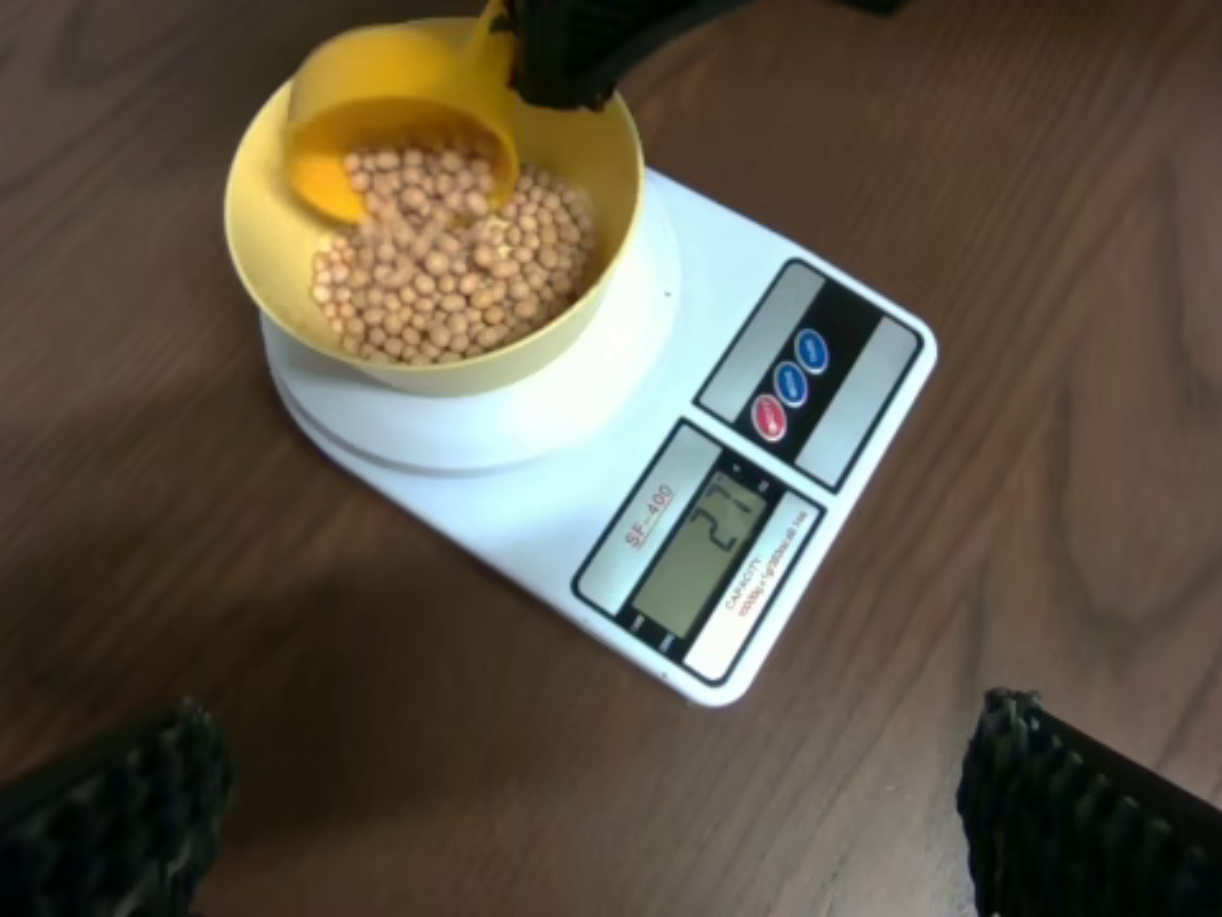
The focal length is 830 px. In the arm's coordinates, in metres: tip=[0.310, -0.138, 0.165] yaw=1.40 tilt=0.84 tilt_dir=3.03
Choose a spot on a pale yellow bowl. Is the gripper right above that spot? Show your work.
Pale yellow bowl: pixel (581, 143)
Going straight down, the gripper lands at: (631, 779)
Gap right in the picture ≈ -0.013 m
Gap up in the picture ≈ 0.183 m
Picture right, in the arm's axes = (cos(yaw), sin(yaw)) = (cos(1.40), sin(1.40)) = (0.170, 0.985)
Picture up, in the arm's axes = (-sin(yaw), cos(yaw)) = (-0.985, 0.170)
Move = gap right × picture right + gap up × picture up = -0.013 × (0.170, 0.985) + 0.183 × (-0.985, 0.170) = (-0.182, 0.018) m
New position = tip + move = (0.310, -0.138) + (-0.182, 0.018) = (0.128, -0.120) m
Distance to move = √((-0.182)² + 0.018²) = 0.183 m
Lined up (within 0.02 m)? 0.183 ≥ 0.02, so no
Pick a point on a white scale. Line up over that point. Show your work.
White scale: pixel (642, 480)
Going straight down, the gripper lands at: (631, 779)
Gap right in the picture ≈ 0.004 m
Gap up in the picture ≈ 0.089 m
Picture right, in the arm's axes = (cos(yaw), sin(yaw)) = (cos(1.40), sin(1.40)) = (0.170, 0.985)
Picture up, in the arm's axes = (-sin(yaw), cos(yaw)) = (-0.985, 0.170)
Move = gap right × picture right + gap up × picture up = 0.004 × (0.170, 0.985) + 0.089 × (-0.985, 0.170) = (-0.087, 0.019) m
New position = tip + move = (0.310, -0.138) + (-0.087, 0.019) = (0.223, -0.119) m
Distance to move = √((-0.087)² + 0.019²) = 0.089 m
Lined up before moving (within 0.02 m)? 0.089 ≥ 0.02, so no
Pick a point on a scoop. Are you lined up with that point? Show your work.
Scoop: pixel (388, 87)
Going straight down, the gripper lands at: (631, 779)
Gap right in the picture ≈ -0.071 m
Gap up in the picture ≈ 0.193 m
Picture right, in the arm's axes = (cos(yaw), sin(yaw)) = (cos(1.40), sin(1.40)) = (0.170, 0.985)
Picture up, in the arm's axes = (-sin(yaw), cos(yaw)) = (-0.985, 0.170)
Move = gap right × picture right + gap up × picture up = -0.071 × (0.170, 0.985) + 0.193 × (-0.985, 0.170) = (-0.202, -0.037) m
New position = tip + move = (0.310, -0.138) + (-0.202, -0.037) = (0.108, -0.175) m
Distance to move = √((-0.202)² + (-0.037)²) = 0.205 m
Lined up (within 0.02 m)? 0.205 ≥ 0.02, so no
